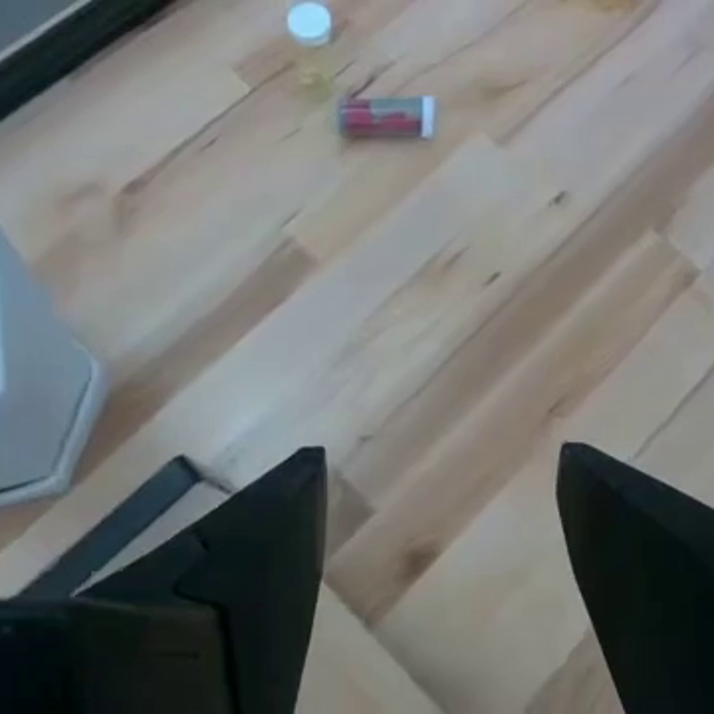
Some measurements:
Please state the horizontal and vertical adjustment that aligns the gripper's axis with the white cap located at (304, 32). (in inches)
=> The move is 2.3 inches left and 4.4 inches up.
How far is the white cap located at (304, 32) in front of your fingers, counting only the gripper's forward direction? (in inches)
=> Roughly 13.2 inches ahead of the tips.
